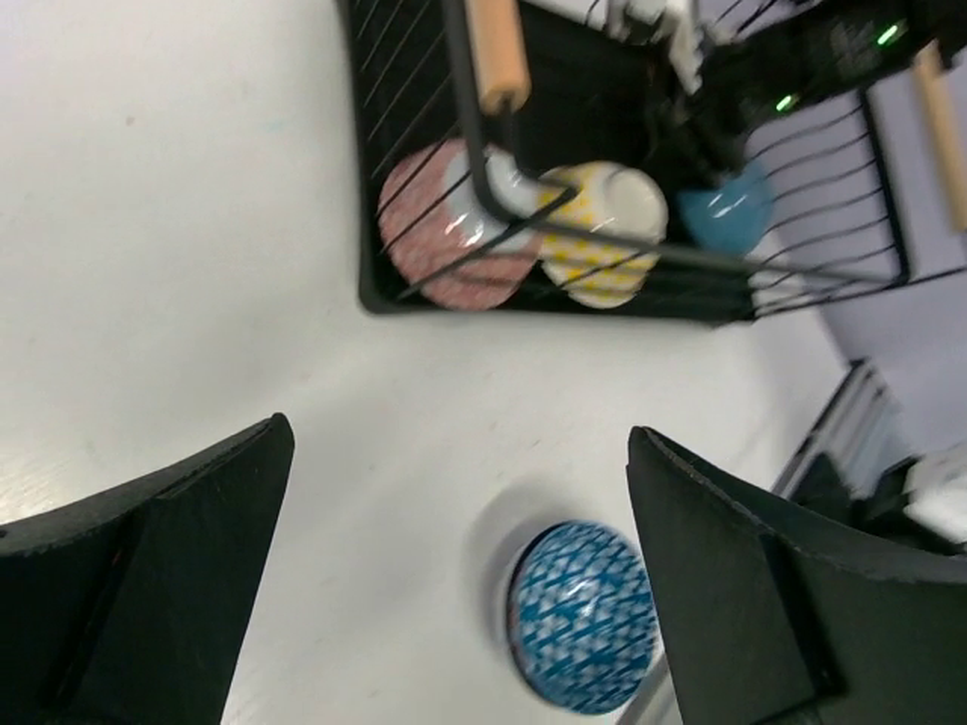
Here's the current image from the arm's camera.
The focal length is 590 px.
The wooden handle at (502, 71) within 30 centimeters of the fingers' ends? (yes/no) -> yes
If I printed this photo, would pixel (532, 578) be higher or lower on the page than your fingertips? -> Lower.
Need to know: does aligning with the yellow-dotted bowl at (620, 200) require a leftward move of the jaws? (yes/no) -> no
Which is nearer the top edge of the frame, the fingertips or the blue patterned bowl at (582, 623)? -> The fingertips.
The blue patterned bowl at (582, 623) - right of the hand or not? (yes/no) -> yes
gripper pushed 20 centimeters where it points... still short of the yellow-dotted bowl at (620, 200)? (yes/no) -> yes
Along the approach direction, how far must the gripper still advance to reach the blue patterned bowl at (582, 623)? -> 4.0 centimeters.
